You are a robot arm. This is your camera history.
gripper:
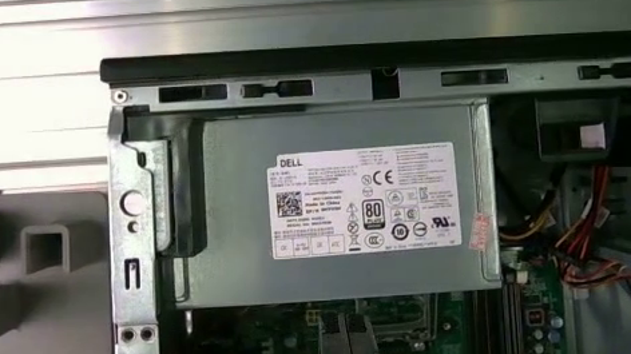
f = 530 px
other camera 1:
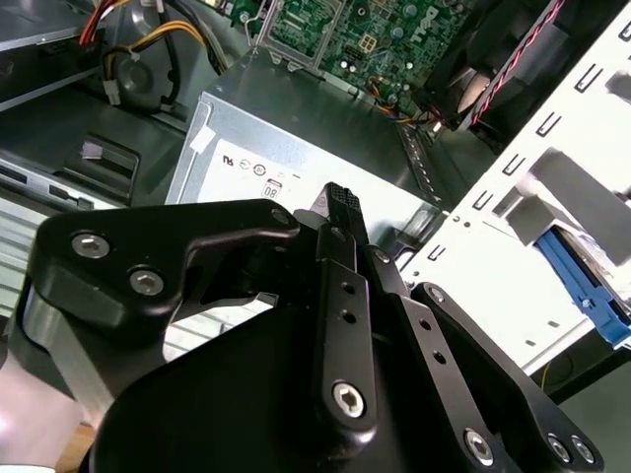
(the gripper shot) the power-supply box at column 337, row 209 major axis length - 11.5 cm
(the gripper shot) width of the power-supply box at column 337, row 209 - 7.6 cm
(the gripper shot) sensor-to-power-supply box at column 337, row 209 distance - 21.6 cm
